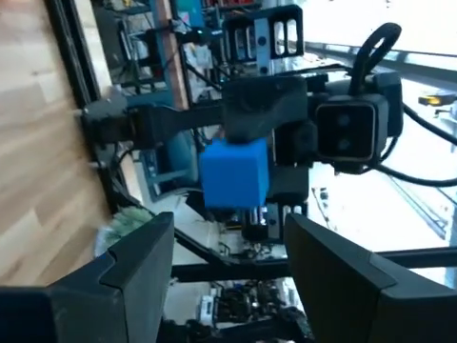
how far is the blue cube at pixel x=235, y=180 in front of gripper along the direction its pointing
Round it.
Estimated 2 in.
